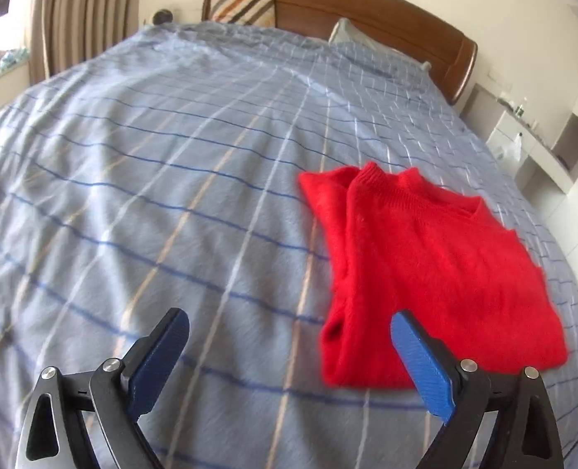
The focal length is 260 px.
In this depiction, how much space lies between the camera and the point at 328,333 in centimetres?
14.6

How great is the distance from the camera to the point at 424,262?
186 millimetres

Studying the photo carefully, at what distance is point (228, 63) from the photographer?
1.781 feet

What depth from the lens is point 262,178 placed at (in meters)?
0.233

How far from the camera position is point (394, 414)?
11.8 cm

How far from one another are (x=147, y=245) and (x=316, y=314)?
0.123m

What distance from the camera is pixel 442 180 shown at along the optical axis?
34.5 centimetres

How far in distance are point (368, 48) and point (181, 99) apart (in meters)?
1.260

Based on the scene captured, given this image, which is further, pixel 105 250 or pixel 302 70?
pixel 302 70

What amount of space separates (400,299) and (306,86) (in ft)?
1.738

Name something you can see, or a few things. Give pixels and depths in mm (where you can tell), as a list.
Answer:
- curved brown wooden headboard (375,10)
- grey-blue plaid bedspread (147,196): 184 mm

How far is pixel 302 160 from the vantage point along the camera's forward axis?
0.895 feet

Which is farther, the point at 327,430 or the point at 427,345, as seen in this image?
the point at 327,430

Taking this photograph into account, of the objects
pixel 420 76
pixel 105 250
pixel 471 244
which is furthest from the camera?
pixel 420 76

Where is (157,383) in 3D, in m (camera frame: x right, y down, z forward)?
(-0.046, 0.052, 0.069)

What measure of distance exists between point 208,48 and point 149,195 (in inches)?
27.58

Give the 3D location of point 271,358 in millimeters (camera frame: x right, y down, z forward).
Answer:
(-10, 69, 131)

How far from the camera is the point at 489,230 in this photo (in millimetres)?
281
